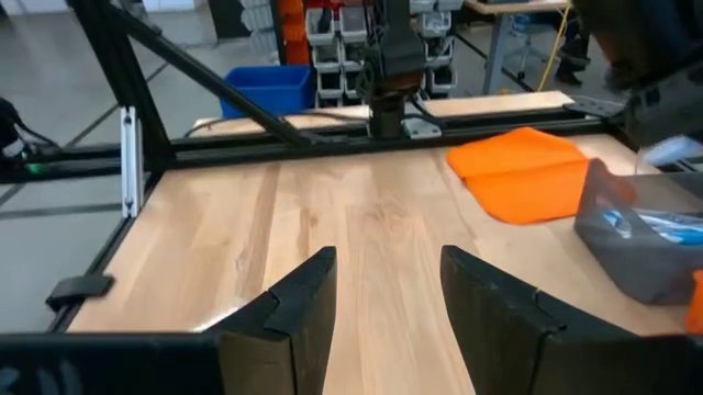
The image puts the grey bin at x=650, y=264 at a depth of 31 cm.
For alignment with the grey bin at x=650, y=264, the direction of travel is right.
